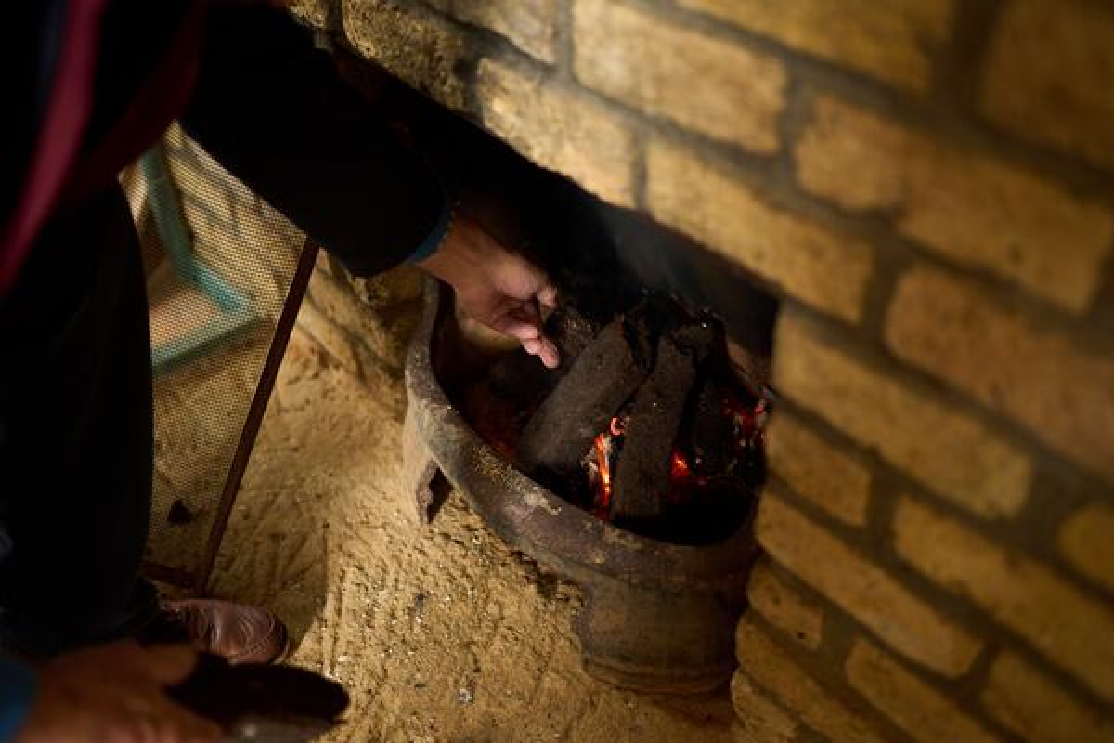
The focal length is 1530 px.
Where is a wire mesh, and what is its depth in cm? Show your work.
Position in the image: (205, 335)
Opposite edges: (194, 584), (208, 156)
Size in the image = sqrt((208 - 194)^2 + (584 - 156)^2) = 428 px
True size: about 41.4 cm
Distance from the camera = focal length * true size / size in the image = 1530 * 41.4 / 428 = 148.0 cm
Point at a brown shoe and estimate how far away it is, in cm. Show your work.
Position in the image: (221, 630)
Opposite edges: (156, 619), (286, 641)
Size in the image = sqrt((286 - 156)^2 + (641 - 619)^2) = 132 px
True size: about 12.5 cm
Distance from the camera = focal length * true size / size in the image = 1530 * 12.5 / 132 = 144.9 cm
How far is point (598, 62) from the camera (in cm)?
106.6
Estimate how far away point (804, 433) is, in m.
1.096
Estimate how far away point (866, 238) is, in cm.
98.5
